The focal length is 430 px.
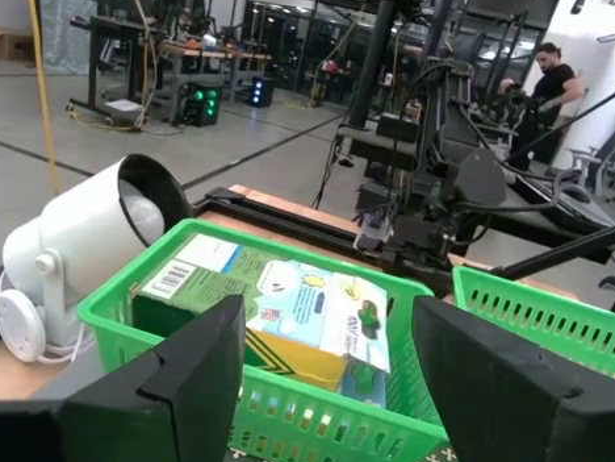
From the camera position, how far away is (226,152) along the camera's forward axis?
4.201 m

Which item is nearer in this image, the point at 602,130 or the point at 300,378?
the point at 300,378

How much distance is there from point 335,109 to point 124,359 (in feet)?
23.315

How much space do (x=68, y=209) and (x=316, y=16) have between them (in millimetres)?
6277

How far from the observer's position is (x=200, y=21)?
16.861 feet

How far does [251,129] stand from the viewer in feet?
17.259

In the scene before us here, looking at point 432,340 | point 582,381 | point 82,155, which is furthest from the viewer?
point 82,155

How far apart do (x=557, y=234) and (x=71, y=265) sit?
1047mm

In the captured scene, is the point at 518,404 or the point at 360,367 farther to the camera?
the point at 360,367

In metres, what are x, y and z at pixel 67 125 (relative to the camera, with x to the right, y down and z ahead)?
(-2.210, -0.969, 3.821)

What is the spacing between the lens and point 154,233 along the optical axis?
39.2 centimetres

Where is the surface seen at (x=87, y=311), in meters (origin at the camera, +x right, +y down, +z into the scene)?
(-0.085, 0.031, 0.160)

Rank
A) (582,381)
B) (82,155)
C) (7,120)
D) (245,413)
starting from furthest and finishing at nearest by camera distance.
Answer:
(7,120), (82,155), (245,413), (582,381)

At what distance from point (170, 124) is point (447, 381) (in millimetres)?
5010

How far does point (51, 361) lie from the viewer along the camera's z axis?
14.89 inches

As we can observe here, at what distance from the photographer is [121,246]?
13.48 inches

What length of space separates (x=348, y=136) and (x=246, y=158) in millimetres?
3124

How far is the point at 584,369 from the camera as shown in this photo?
0.224 feet

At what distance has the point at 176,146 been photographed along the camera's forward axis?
4023mm

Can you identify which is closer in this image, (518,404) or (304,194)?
(518,404)

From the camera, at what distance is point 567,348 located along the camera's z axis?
281 mm

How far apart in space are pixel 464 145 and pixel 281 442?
0.529m

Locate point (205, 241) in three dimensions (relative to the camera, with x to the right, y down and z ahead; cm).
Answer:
(-5.7, 0.6, 23.6)
